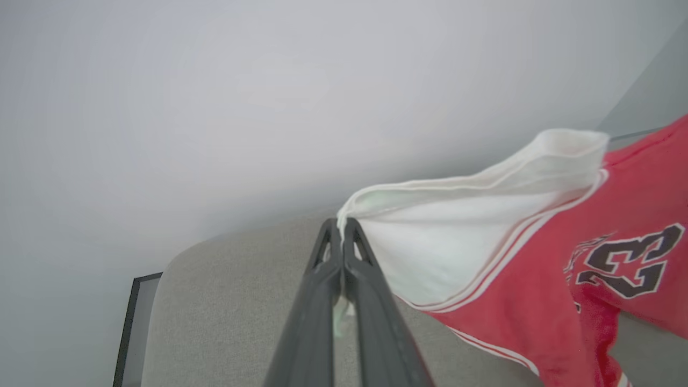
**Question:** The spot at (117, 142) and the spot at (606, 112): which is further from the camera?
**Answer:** the spot at (606, 112)

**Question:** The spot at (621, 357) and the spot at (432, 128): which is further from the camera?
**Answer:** the spot at (432, 128)

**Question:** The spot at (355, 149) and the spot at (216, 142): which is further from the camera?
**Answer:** the spot at (355, 149)

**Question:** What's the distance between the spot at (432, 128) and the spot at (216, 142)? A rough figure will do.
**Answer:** 36 cm

